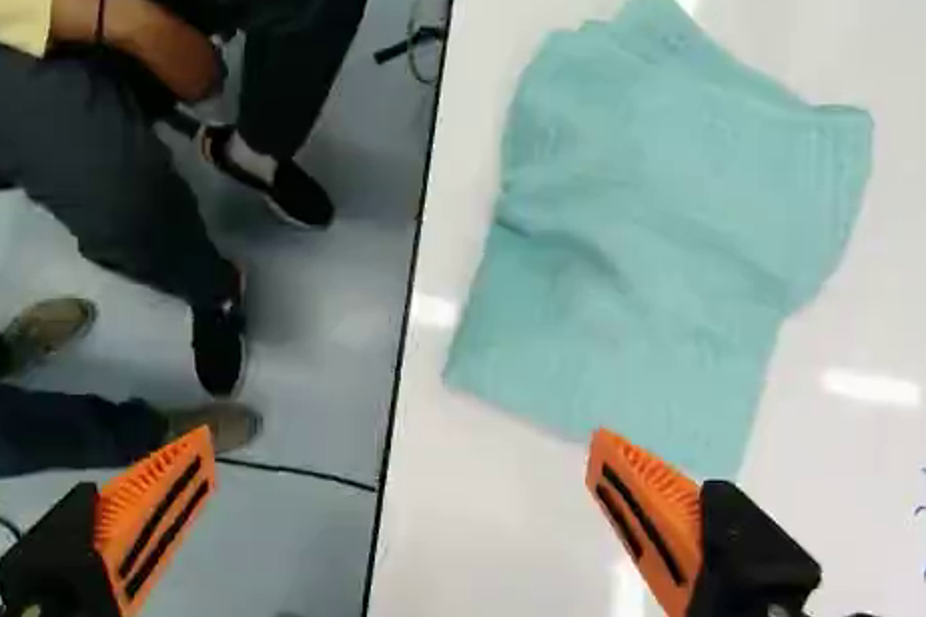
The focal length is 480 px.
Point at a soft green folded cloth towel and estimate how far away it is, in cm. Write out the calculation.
Pixel: (666, 217)
Edges: (501, 164), (806, 302)
Apparent span = sqrt((806 - 501)^2 + (302 - 164)^2) = 335 px
Real span ≈ 17.4 cm
Distance = focal length * real span / apparent span = 480 * 17.4 / 335 = 24.9 cm
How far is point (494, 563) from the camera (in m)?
0.24
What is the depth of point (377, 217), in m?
1.07
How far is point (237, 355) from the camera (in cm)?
98.3
